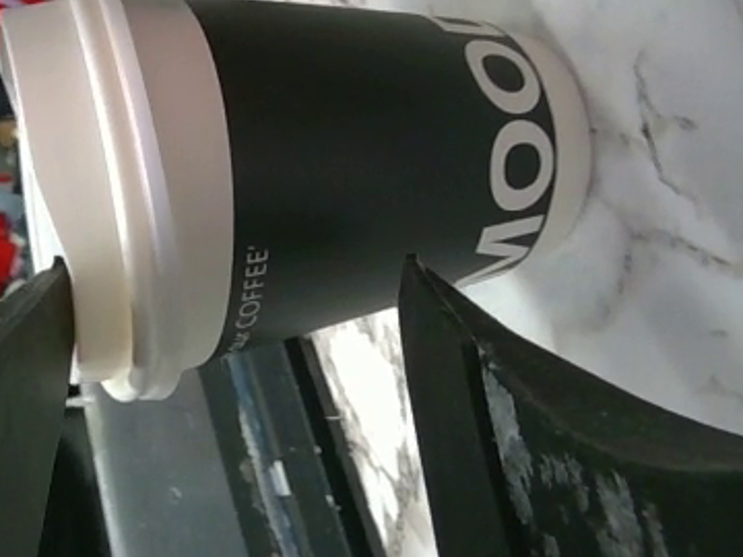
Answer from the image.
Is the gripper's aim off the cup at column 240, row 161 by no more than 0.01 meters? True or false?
false

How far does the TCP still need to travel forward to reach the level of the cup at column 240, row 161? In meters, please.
0.012 meters

